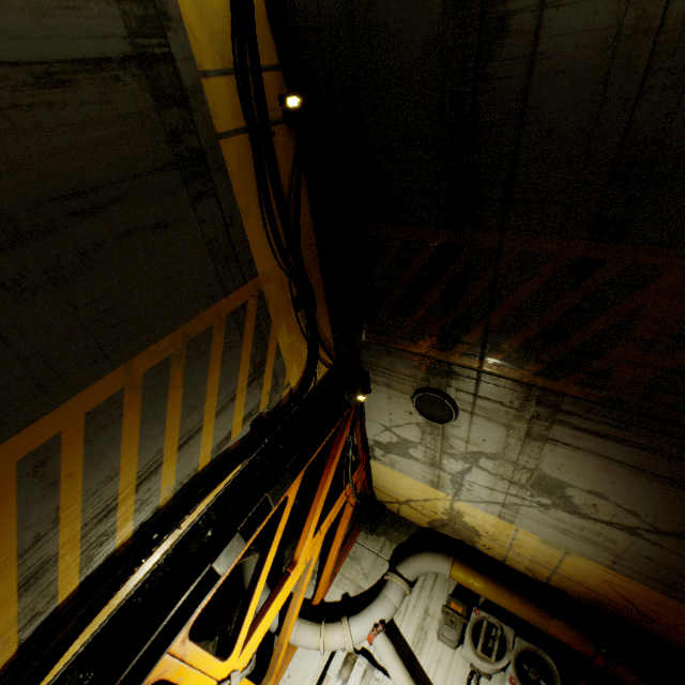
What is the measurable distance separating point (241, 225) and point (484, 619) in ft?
28.5

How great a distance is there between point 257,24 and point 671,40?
3.27 m

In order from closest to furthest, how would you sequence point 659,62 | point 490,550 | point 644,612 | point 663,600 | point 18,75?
point 18,75 < point 659,62 < point 663,600 < point 644,612 < point 490,550

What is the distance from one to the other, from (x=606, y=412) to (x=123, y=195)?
575 cm

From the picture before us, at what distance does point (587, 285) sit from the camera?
3730mm

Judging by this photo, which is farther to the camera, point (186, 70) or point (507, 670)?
point (507, 670)

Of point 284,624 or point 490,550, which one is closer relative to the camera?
point 284,624

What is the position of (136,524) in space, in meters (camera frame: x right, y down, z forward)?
(-1.95, 1.73, 3.24)

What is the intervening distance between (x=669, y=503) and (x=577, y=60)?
558 centimetres

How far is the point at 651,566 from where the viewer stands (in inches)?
220

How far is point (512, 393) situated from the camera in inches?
200

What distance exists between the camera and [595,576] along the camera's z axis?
21.3 feet

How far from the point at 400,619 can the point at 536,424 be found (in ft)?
19.0

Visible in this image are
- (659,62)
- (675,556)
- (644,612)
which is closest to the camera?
(659,62)

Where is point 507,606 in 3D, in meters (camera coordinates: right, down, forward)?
(3.48, 5.55, 7.20)

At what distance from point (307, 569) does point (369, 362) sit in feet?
14.8

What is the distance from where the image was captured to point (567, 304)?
3949 millimetres

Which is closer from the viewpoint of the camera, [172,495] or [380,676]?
[172,495]

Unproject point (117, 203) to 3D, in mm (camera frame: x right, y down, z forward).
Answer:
(-1614, -993, 2453)

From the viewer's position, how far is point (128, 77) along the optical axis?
2.33 m

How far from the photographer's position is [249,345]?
12.9 ft

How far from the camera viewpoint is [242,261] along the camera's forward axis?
354 centimetres

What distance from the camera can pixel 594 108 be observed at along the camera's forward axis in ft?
9.59
